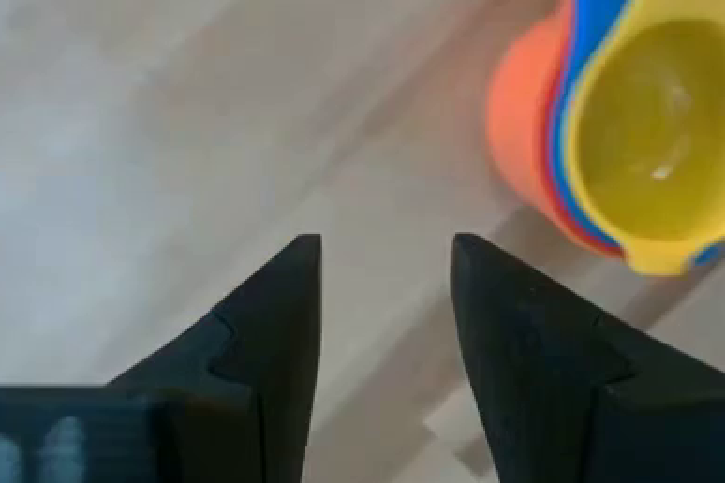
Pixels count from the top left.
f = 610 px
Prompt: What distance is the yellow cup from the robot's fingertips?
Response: 144 mm.

